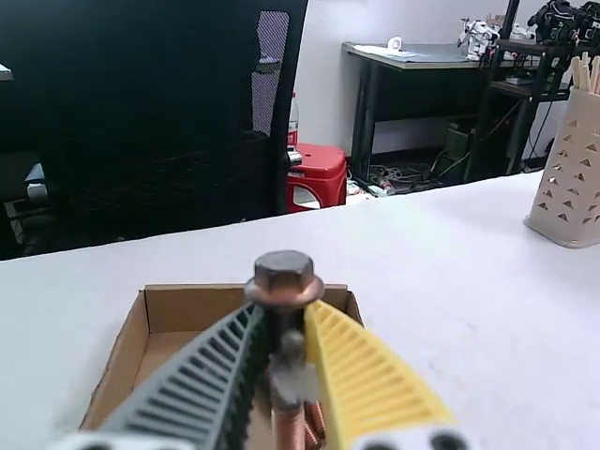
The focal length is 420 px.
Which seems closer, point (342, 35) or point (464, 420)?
point (464, 420)

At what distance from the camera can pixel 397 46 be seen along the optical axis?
1.73 meters

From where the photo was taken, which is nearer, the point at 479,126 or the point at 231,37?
the point at 231,37

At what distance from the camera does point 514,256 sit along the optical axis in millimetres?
411

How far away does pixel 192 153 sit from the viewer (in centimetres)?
72.2

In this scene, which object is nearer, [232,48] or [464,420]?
[464,420]

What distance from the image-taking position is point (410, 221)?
18.28 inches

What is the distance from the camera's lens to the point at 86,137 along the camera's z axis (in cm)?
65.8

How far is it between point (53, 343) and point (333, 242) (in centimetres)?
25.3

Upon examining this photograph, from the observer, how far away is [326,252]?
1.353ft

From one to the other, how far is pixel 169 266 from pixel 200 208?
1.295 feet

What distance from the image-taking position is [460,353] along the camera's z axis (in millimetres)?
307

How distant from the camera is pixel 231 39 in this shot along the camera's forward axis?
65.9 centimetres

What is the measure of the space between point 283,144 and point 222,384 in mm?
711

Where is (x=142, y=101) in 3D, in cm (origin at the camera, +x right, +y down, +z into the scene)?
(-24.4, -19.2, 65.6)

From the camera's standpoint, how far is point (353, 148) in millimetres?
1952

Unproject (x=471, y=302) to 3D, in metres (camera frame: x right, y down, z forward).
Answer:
(0.142, 0.064, 0.355)

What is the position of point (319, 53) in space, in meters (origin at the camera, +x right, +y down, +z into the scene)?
(0.077, -0.721, 1.775)

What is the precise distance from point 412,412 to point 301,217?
15.33 inches

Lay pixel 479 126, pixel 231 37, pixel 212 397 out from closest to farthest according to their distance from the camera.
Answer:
pixel 212 397
pixel 231 37
pixel 479 126

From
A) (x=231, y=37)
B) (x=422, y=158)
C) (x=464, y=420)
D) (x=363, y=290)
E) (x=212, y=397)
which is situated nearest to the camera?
(x=212, y=397)

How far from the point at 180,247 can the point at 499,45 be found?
1.54 m

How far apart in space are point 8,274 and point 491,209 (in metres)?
0.50
